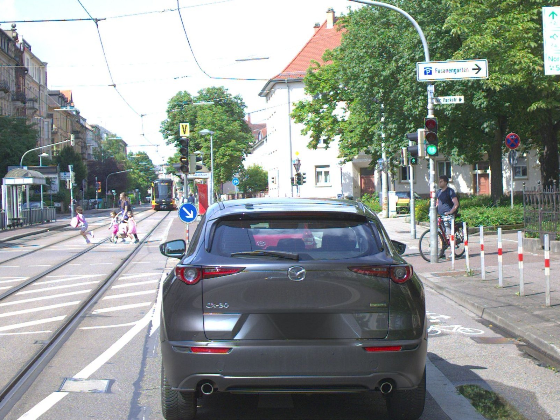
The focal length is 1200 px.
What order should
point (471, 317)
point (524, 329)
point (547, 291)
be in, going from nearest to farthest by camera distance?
point (524, 329) → point (471, 317) → point (547, 291)

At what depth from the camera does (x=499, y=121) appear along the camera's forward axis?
43.1m

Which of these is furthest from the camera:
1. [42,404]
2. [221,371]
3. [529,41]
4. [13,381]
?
[529,41]

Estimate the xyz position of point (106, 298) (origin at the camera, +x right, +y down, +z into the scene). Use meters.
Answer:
(-2.55, 1.29, 17.61)

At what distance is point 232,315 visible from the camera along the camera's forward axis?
744cm

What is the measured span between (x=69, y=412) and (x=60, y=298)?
975 centimetres

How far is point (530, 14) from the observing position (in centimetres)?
3259

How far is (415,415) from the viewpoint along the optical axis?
786cm

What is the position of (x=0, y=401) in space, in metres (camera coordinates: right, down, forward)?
(-2.09, 1.42, 8.97)

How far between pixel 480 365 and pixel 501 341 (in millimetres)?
2016

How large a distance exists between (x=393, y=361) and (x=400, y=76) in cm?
3855

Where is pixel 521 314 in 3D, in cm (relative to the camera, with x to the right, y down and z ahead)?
(298, 128, 1484)

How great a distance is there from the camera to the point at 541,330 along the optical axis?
522 inches

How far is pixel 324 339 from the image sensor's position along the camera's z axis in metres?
7.52

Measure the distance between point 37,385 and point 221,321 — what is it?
2.93 m

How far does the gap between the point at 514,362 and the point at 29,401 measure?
191 inches

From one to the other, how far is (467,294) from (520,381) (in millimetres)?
7568

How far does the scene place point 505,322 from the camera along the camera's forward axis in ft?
47.8

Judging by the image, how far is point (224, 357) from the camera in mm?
7388

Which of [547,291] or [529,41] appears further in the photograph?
[529,41]

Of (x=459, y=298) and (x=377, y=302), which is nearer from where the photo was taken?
(x=377, y=302)

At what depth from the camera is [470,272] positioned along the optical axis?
71.1ft

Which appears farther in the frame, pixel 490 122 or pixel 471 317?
pixel 490 122
